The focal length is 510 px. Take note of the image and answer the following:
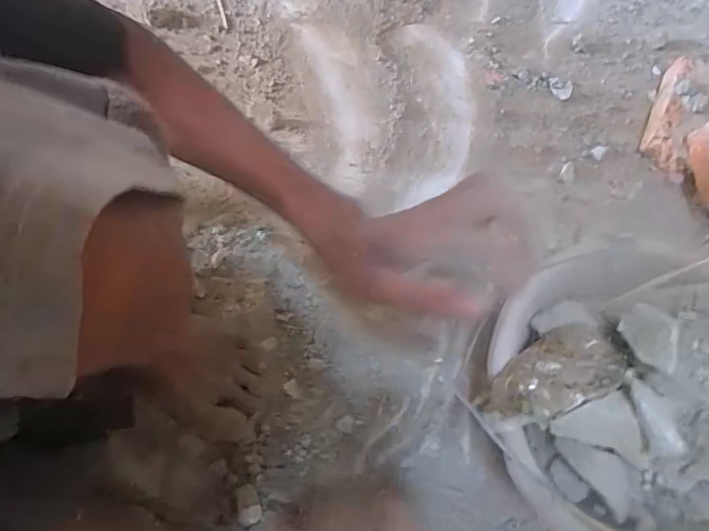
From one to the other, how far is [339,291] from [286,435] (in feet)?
0.515

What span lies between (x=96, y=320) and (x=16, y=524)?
45.1 centimetres

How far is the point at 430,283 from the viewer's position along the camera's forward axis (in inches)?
22.38

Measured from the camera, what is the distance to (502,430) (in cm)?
36.6

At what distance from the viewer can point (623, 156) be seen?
0.602m

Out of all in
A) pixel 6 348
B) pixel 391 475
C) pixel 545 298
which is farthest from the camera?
pixel 391 475

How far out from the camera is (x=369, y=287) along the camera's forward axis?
22.84 inches

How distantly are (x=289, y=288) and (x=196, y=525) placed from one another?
239 millimetres

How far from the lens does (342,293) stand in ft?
1.910

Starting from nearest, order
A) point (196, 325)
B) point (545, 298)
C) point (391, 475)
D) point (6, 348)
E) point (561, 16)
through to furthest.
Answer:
point (6, 348)
point (545, 298)
point (391, 475)
point (196, 325)
point (561, 16)

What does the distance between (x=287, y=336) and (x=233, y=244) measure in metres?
0.133

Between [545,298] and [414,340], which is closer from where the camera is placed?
[545,298]

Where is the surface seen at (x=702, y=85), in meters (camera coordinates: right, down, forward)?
(0.427, -0.220, 0.570)

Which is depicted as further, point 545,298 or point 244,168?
point 545,298

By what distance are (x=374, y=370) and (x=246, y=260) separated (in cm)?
19.7

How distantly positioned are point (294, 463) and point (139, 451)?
0.157 metres

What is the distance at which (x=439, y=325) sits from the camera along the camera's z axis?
0.557 meters

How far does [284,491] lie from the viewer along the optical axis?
1.671 feet

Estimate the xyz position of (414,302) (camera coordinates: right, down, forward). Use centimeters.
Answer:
(6.9, 4.0, 56.8)

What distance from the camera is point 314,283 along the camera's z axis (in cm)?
59.0

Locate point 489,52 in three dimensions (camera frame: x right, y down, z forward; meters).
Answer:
(0.190, -0.298, 0.680)

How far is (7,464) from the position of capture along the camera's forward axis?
537 mm
